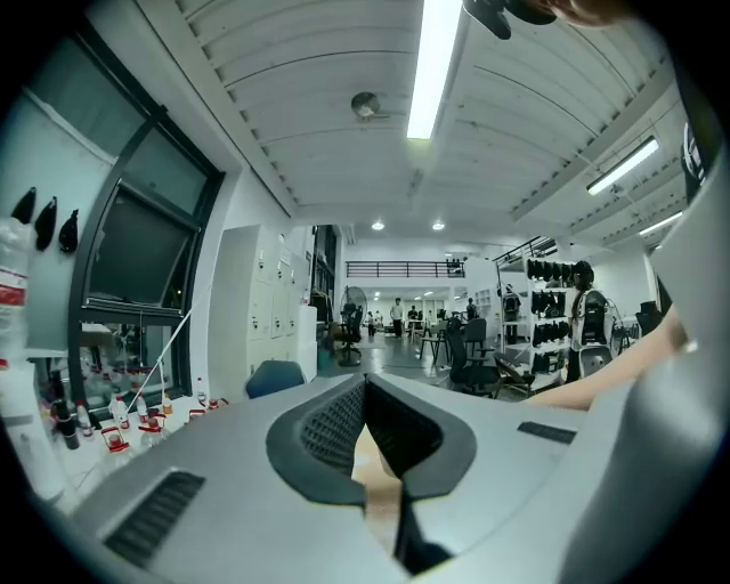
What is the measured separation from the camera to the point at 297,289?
7.148ft

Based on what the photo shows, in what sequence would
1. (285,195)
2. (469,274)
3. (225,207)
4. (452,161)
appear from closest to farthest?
(225,207), (452,161), (285,195), (469,274)

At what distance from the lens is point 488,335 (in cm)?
575.4

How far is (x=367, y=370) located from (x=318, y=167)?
3.672 meters

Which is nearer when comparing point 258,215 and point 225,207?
point 225,207

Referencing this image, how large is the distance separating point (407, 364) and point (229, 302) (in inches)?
137.52

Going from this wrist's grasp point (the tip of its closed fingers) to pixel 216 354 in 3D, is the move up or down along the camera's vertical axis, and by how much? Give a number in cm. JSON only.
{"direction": "down", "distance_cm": 50.4}

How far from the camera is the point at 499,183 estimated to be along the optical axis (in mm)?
2172

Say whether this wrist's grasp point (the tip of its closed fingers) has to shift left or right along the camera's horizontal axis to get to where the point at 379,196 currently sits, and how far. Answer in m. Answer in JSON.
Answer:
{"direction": "right", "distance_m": 0.215}

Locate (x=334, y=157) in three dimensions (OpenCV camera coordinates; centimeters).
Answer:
(-43.1, -180.8, 197.0)

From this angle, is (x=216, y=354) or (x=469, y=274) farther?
(x=469, y=274)

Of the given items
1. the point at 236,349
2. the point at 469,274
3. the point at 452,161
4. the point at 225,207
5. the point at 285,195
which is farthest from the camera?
the point at 469,274

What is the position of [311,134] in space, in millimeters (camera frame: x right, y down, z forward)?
(-648, -1870, 1569)

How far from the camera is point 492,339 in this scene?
18.618 feet

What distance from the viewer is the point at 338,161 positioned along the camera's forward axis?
2035mm

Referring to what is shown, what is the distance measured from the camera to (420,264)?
526.7 cm

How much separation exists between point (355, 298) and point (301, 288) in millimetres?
2195

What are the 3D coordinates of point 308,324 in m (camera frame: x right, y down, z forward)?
(-0.905, 0.518, 2.582)

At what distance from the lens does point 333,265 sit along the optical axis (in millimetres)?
5366

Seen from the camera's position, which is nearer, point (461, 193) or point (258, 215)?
point (258, 215)

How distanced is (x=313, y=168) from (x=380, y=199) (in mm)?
1277

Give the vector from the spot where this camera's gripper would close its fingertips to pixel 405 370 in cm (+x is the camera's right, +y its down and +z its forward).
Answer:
(78.1, 155.2, 316.9)

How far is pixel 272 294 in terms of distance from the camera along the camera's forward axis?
5.161 feet

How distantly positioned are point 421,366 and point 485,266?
4.019 m

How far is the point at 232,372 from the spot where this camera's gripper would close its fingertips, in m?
1.676

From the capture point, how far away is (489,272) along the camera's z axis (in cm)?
498.8

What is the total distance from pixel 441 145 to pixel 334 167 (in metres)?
1.452
